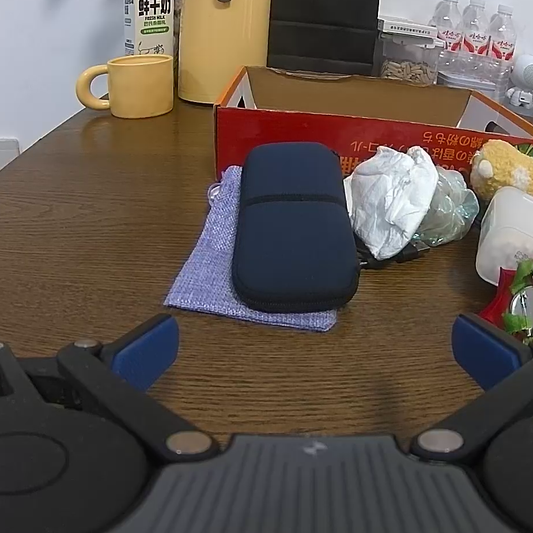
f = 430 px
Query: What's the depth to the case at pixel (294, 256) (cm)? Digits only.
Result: 24.5
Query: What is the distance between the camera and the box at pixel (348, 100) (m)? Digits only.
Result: 0.578
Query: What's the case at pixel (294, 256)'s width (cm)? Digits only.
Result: 7.0
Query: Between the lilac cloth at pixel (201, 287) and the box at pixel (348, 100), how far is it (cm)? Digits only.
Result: 40.3
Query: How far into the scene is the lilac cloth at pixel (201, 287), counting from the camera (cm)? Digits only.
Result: 24.5
